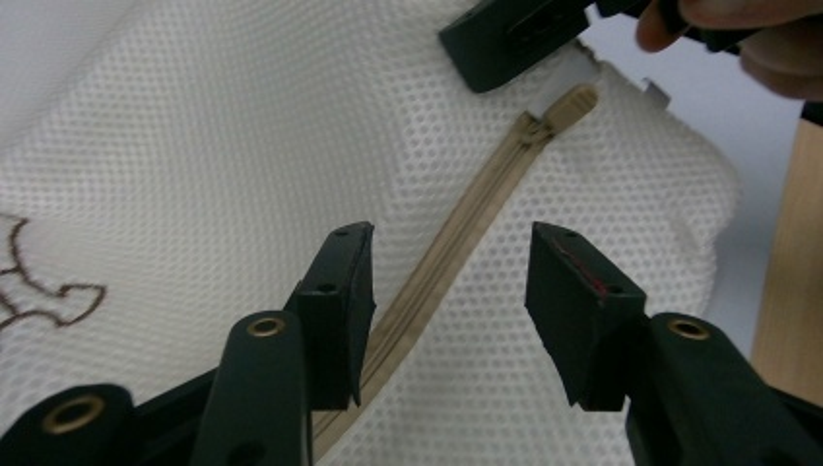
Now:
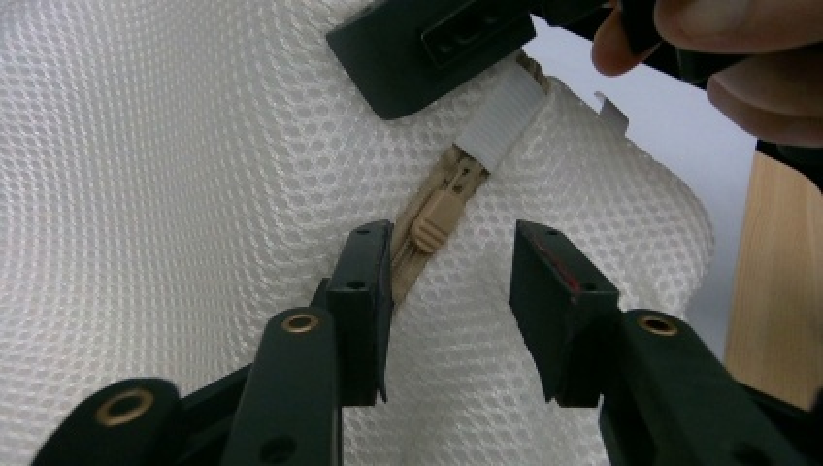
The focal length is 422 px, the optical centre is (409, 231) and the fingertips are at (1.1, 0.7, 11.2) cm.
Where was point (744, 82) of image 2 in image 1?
[766, 50]
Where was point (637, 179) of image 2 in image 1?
[676, 142]
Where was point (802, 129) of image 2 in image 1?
[816, 86]
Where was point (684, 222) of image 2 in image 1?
[715, 175]
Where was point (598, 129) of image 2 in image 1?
[643, 102]
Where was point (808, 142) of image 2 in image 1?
[821, 98]
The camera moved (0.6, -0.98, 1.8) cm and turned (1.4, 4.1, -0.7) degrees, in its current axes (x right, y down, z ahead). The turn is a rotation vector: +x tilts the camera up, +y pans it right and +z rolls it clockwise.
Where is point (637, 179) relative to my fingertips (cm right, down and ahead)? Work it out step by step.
In image 1: (676, 142)
Lens distortion: small
Corrected for the turn = (676, 142) rotated by (-1.4, -4.1, 0.7) degrees = (635, 159)
Shift in y = 159 - 179 = -20 px
Pixels from centre = 159 - 231 = -72 px
Depth = (focal length * move down - pixels from centre * move ahead) / shift = (422 * (-0.98) - (-72) * 1.8) / (-20) = (-413.56 - (-129.6)) / (-20) = -283.96 / (-20) = 14.2 cm
Right of the camera = (x - centre x) * depth / focal length = (637 - 409) * 14.2 / 422 = 7.7 cm
Down from the camera = (y - centre y) * depth / focal length = (179 - 231) * 14.2 / 422 = -1.7 cm
Offset = (right, down, depth) - fingertips = (7.7, -1.7, 14.2) - (1.1, 0.7, 11.2) = (6.6, -2.4, 3.0) cm
Would the fingertips close on that exact spot? no
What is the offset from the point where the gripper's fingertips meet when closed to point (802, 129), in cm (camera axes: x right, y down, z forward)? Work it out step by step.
In image 1: (816, 86)
Lens distortion: too large to triangulate
Depth by eye ≈ 12.1 cm
Right of the camera ≈ 11.4 cm
Down from the camera ≈ -3.0 cm
Offset = (right, down, depth) - fingertips = (11.4, -3.0, 12.1) - (1.1, 0.7, 11.2) = (10.3, -3.7, 0.9) cm
Would the fingertips close on that exact spot? no
